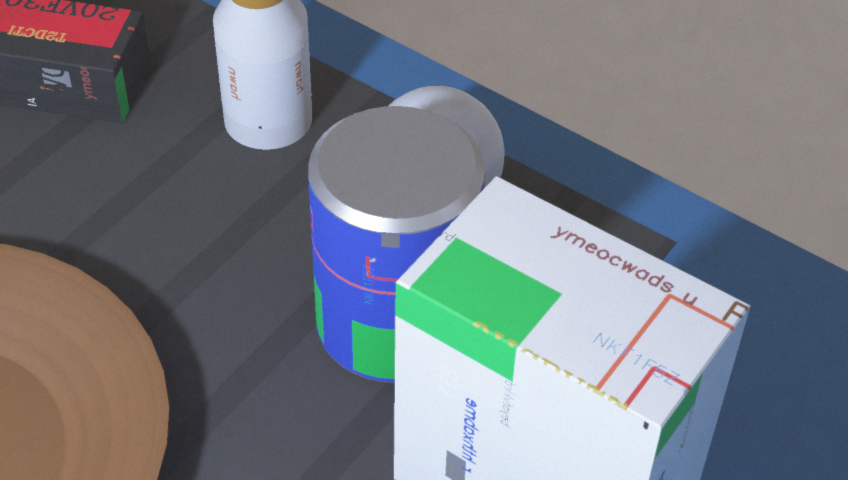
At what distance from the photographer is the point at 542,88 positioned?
2.087 m

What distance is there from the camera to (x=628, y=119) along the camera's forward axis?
204.9cm

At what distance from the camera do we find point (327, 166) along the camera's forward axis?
62.0 cm

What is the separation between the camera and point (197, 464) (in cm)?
65.2

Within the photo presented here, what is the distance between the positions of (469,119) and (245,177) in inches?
5.11

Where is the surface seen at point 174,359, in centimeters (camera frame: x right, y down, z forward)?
(-11.5, 5.5, 68.9)

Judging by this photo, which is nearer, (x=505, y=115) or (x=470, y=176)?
(x=470, y=176)

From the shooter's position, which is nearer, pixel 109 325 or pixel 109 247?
pixel 109 325

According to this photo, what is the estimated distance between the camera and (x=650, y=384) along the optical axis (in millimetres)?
484

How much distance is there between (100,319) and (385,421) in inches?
5.42

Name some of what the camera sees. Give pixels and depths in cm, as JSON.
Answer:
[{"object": "can", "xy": [381, 221], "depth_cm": 60.2}]

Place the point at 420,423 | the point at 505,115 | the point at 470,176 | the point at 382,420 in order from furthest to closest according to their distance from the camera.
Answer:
the point at 505,115 > the point at 382,420 > the point at 470,176 > the point at 420,423

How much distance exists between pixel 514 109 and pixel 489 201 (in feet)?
0.907

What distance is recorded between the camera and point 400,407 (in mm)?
564

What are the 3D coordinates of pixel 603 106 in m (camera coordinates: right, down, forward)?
(0.248, -0.184, 2.065)

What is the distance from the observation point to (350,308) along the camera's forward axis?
64.6 cm

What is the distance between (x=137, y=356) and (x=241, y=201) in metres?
0.122

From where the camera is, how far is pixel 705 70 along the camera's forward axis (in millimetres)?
2119
